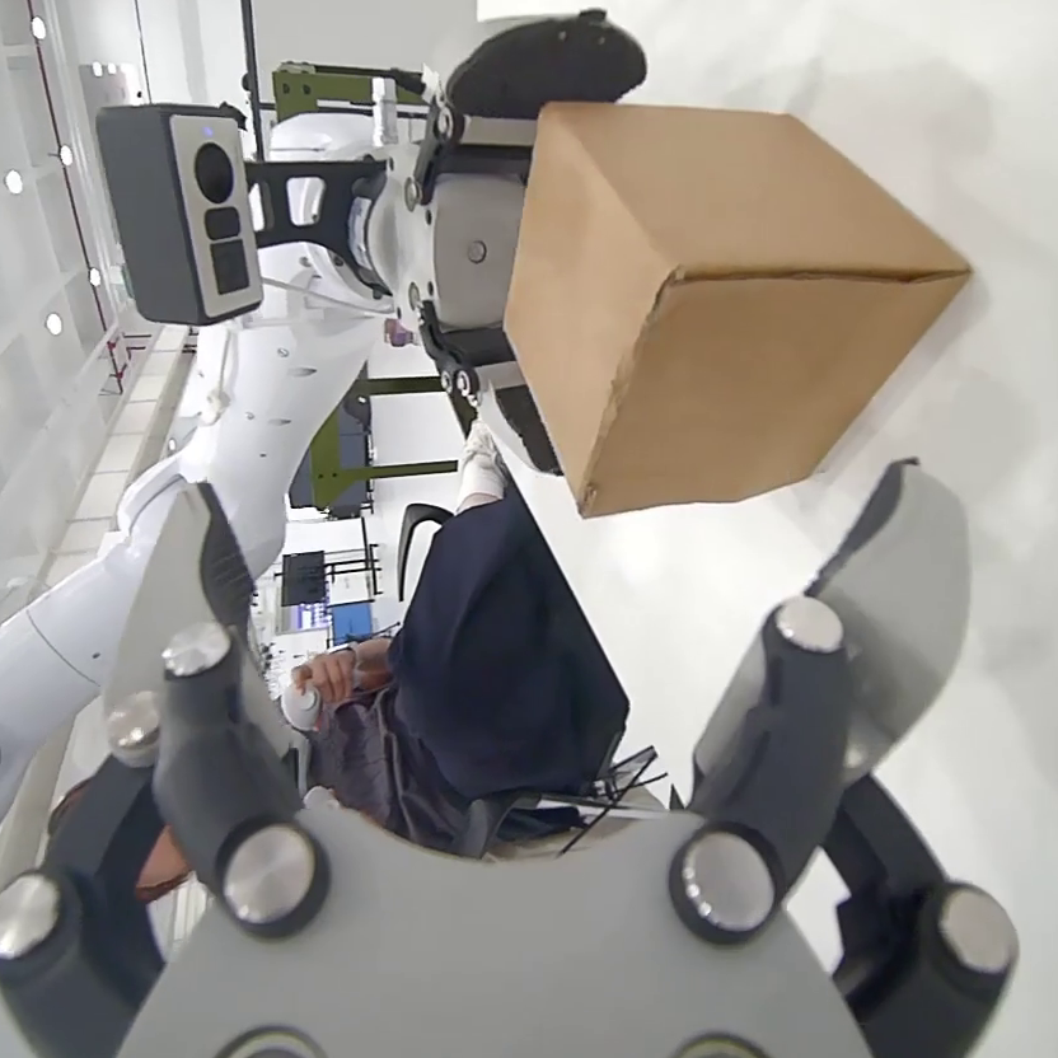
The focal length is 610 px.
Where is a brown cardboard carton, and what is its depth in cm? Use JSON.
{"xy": [715, 289], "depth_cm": 11.9}
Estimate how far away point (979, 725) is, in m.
0.14
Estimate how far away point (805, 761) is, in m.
0.07
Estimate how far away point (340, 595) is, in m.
5.65
